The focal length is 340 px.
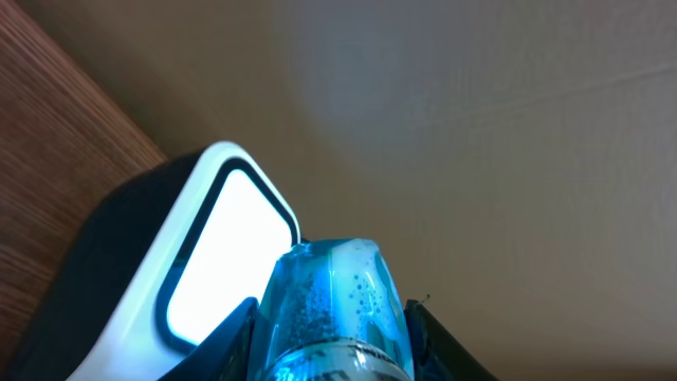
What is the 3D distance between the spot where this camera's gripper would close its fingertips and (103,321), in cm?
7.2

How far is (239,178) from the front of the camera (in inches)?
6.01

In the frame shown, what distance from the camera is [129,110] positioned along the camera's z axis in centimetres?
21.3

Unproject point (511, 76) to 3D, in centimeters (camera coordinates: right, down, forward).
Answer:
(9.6, -6.2, 18.6)

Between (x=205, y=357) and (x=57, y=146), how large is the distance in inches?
6.32

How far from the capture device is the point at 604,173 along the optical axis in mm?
232

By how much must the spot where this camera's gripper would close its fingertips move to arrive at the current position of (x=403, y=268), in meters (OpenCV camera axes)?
(0.067, 0.042, 0.242)

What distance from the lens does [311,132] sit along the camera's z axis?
21.9 centimetres

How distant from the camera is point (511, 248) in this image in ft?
0.99

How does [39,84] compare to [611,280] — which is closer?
[39,84]

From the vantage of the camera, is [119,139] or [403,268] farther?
[403,268]

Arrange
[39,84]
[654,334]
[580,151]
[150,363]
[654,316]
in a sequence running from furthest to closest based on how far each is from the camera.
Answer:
[654,334], [654,316], [580,151], [39,84], [150,363]

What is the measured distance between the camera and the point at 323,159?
0.773ft

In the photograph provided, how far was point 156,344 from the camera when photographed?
11.3 centimetres

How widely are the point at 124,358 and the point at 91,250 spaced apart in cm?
6.2

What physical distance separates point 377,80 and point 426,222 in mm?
136

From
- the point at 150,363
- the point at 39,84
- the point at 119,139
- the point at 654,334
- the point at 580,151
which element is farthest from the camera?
the point at 654,334

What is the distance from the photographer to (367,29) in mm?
170

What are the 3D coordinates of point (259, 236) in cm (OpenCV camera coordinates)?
(-3.6, 2.2, 16.3)

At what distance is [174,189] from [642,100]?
24.8 centimetres

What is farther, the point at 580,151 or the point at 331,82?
the point at 580,151

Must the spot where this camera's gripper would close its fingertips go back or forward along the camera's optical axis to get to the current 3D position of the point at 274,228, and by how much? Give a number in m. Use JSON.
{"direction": "forward", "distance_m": 0.078}

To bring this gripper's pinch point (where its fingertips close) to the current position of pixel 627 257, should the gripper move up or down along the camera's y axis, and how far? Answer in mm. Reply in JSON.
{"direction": "down", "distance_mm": 25}

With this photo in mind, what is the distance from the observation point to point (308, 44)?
177 millimetres

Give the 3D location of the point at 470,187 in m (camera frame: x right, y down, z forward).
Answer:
(0.099, -0.001, 0.250)

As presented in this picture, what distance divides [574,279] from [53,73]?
1.438 ft

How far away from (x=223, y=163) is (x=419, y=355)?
0.11m
